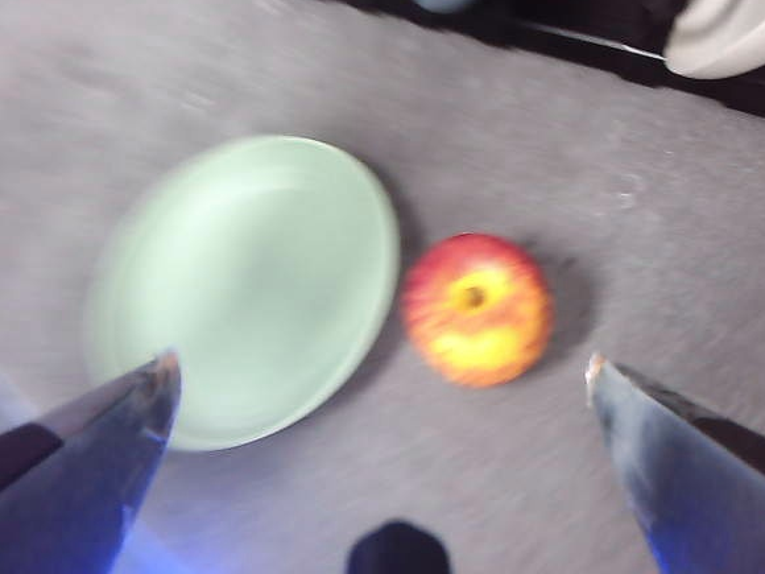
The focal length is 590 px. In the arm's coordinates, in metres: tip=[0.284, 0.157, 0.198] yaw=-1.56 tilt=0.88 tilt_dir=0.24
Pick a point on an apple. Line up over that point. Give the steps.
Apple: at (476, 300)
Going straight down, the gripper lands at: (484, 478)
Error right in the picture ≈ 0.008 m
Error up in the picture ≈ 0.070 m
Picture right, in the arm's axes = (cos(yaw), sin(yaw)) = (cos(-1.56), sin(-1.56)) = (0.011, -1.000)
Picture up, in the arm's axes = (-sin(yaw), cos(yaw)) = (1.000, 0.011)
Move = error right × picture right + error up × picture up = 0.008 × (0.011, -1.000) + 0.070 × (1.000, 0.011) = (0.070, -0.007) m
New position = tip + move = (0.284, 0.157) + (0.070, -0.007) = (0.354, 0.150) m
Distance to move = √(0.070² + (-0.007)²) = 0.070 m
Lined up already (within 0.02 m)? 0.070 ≥ 0.02, so no
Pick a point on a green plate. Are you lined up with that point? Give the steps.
Green plate: at (253, 264)
Going straight down, the gripper lands at: (484, 478)
Error right in the picture ≈ -0.142 m
Error up in the picture ≈ 0.135 m
Picture right, in the arm's axes = (cos(yaw), sin(yaw)) = (cos(-1.56), sin(-1.56)) = (0.011, -1.000)
Picture up, in the arm's axes = (-sin(yaw), cos(yaw)) = (1.000, 0.011)
Move = error right × picture right + error up × picture up = -0.142 × (0.011, -1.000) + 0.135 × (1.000, 0.011) = (0.133, 0.143) m
New position = tip + move = (0.284, 0.157) + (0.133, 0.143) = (0.417, 0.300) m
Distance to move = √(0.133² + 0.143²) = 0.195 m
Lined up (within 0.02 m)? 0.195 ≥ 0.02, so no
